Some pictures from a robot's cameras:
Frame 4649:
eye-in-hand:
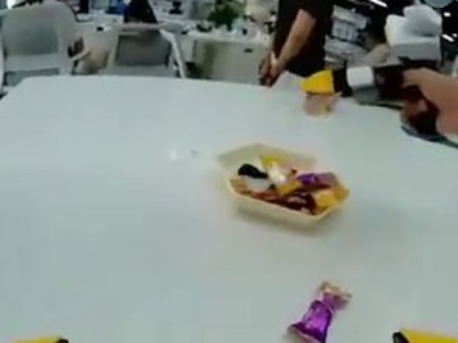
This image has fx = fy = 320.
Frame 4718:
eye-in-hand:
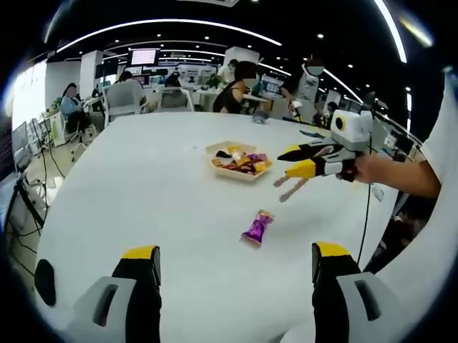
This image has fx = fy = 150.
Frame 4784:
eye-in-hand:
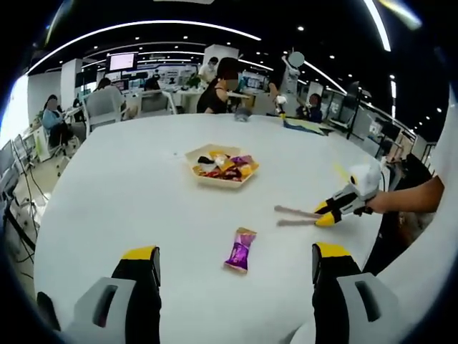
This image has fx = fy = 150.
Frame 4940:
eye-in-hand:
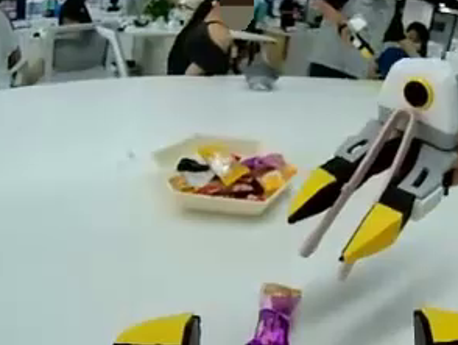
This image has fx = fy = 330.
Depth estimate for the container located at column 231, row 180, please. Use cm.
Estimated at 46.4 cm.

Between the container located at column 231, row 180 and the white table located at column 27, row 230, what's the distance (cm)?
28.8 cm or so.

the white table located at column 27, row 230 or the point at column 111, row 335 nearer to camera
the point at column 111, row 335

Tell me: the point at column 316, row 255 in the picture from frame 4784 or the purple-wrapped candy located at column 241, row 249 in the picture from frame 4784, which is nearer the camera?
Closer: the point at column 316, row 255 in the picture from frame 4784

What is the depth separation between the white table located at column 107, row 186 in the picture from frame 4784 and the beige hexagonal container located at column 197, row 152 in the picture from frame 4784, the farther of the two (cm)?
The beige hexagonal container located at column 197, row 152 in the picture from frame 4784 is farther by 15.9 cm.

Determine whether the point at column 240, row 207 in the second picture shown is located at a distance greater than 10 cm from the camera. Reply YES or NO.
YES.

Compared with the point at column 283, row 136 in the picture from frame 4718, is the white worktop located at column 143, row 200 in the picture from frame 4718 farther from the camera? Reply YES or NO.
NO.

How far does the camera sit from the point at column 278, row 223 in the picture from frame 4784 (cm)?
Roughly 31.1 cm.

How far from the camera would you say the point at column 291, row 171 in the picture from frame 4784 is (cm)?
50.8 cm, roughly.

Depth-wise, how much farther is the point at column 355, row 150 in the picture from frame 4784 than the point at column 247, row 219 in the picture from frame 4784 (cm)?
by 74.9 cm

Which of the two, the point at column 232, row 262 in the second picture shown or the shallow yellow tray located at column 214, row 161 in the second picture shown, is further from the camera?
The shallow yellow tray located at column 214, row 161 in the second picture shown is farther.

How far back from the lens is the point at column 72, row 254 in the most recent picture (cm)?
Somewhere near 33.2 cm.

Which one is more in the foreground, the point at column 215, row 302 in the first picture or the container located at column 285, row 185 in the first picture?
the point at column 215, row 302 in the first picture

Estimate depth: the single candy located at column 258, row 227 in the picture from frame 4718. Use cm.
27.5 cm from the camera.

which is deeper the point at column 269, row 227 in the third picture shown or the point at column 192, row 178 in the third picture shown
The point at column 192, row 178 in the third picture shown is further.

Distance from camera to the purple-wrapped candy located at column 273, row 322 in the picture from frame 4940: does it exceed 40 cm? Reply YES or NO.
NO.

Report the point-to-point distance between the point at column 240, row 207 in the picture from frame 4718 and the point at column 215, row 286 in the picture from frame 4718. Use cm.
My estimate is 18.5 cm.

